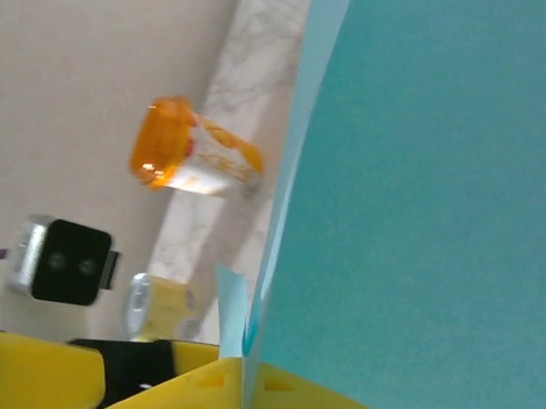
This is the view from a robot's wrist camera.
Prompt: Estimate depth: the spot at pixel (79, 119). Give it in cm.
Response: 63.9 cm

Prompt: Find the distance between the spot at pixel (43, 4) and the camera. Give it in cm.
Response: 60.0 cm

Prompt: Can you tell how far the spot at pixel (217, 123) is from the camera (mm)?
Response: 606 mm

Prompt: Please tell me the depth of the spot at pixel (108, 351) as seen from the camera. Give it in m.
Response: 0.230 m

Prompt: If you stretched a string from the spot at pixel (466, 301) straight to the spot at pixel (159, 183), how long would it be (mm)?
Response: 287 mm

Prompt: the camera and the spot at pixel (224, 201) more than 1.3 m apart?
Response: No

